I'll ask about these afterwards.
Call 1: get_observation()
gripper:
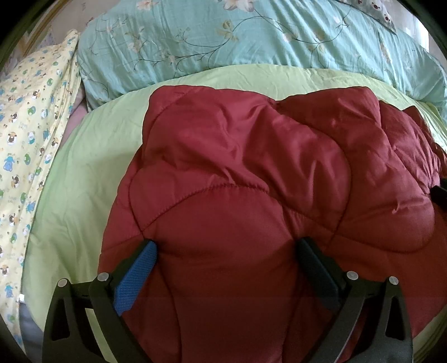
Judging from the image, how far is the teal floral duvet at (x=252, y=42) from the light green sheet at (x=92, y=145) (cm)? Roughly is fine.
50
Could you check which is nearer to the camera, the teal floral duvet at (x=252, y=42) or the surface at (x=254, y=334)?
surface at (x=254, y=334)
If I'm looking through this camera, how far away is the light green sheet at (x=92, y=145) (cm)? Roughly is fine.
34
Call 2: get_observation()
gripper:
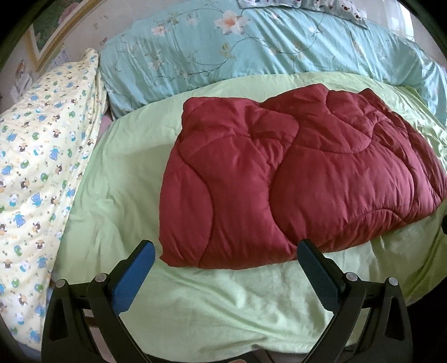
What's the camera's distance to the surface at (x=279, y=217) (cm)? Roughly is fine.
16
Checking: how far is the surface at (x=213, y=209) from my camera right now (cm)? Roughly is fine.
19
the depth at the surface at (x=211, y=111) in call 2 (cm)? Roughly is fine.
27
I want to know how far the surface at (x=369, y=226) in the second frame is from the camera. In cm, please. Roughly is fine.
14
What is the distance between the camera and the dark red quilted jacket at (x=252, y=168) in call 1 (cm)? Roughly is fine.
13
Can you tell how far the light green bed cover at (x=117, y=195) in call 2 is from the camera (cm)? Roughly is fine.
36
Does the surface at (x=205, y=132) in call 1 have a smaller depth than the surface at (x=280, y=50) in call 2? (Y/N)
Y
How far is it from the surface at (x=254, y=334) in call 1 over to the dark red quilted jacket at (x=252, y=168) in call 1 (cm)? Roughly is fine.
11
